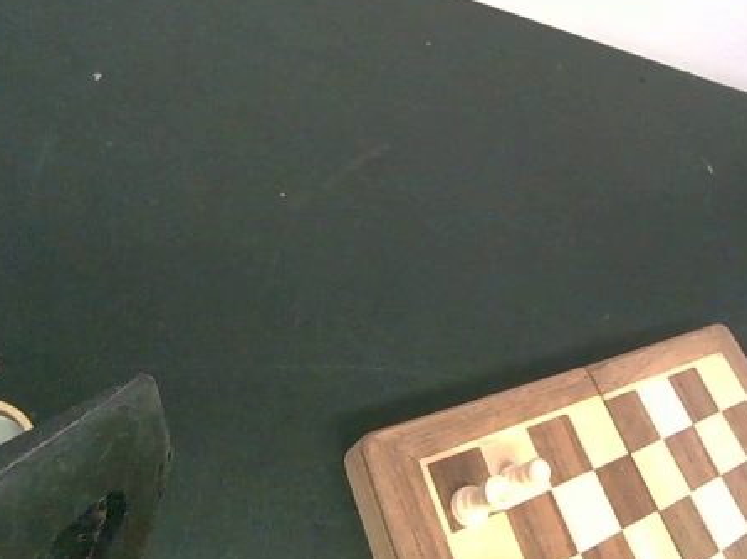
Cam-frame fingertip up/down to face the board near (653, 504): down
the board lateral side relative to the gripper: right
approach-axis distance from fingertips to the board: 16.8 centimetres
